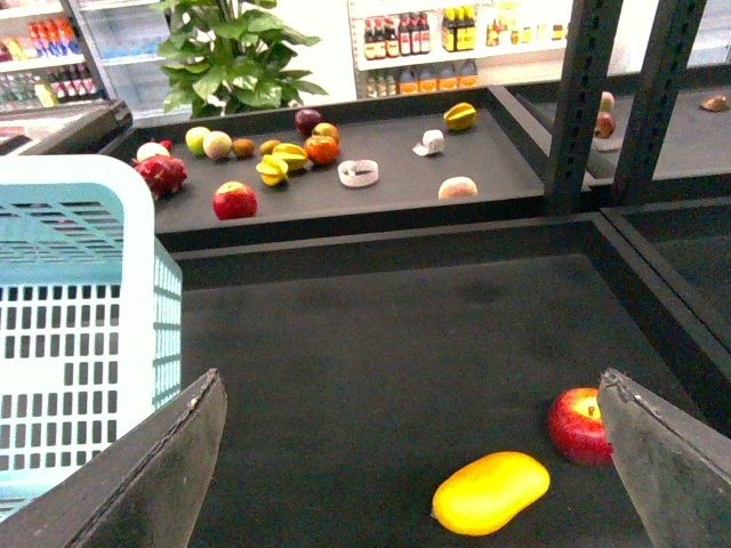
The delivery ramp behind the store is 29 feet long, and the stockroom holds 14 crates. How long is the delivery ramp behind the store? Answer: 29 feet
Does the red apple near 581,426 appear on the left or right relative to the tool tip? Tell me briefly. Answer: For the red apple near 581,426, it's right.
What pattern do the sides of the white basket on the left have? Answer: Its sides have rows of narrow rectangular slots.
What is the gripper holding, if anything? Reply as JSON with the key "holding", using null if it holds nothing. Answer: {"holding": null}
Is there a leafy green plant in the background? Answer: Yes, there is a leafy green plant in the background.
